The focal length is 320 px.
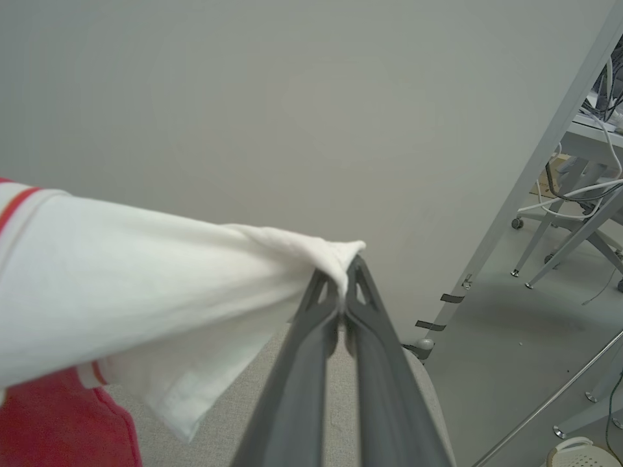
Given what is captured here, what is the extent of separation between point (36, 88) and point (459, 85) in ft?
2.313

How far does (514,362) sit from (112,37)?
1491 mm

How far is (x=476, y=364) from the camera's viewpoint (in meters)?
1.117

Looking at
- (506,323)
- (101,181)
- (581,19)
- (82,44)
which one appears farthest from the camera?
(506,323)

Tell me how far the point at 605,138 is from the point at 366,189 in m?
0.451

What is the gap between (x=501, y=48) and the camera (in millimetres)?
414

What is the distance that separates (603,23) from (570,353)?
1341 millimetres

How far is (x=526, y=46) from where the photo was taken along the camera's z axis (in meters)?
0.408

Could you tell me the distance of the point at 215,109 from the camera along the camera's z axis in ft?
1.736

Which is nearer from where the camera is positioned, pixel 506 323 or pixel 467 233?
pixel 467 233

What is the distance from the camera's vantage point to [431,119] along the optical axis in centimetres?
48.2

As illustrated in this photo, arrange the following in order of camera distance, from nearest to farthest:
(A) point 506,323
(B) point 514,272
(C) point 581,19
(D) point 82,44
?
(C) point 581,19 < (D) point 82,44 < (A) point 506,323 < (B) point 514,272

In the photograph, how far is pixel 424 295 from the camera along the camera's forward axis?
68.1 cm

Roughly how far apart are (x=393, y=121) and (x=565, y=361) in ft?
4.332

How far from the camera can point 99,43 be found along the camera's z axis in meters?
0.499

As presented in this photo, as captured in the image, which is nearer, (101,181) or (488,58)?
(488,58)

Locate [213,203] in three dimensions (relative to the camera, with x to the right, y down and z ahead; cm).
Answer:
(-19.1, -5.7, 63.2)

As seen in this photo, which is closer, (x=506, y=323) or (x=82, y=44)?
(x=82, y=44)

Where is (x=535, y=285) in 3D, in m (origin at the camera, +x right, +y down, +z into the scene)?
(1.152, 0.267, 1.554)

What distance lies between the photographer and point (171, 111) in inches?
21.40

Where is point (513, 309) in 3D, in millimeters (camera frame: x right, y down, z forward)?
(927, 348, 1391)

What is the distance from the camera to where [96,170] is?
632 mm

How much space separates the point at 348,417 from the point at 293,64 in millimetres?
508
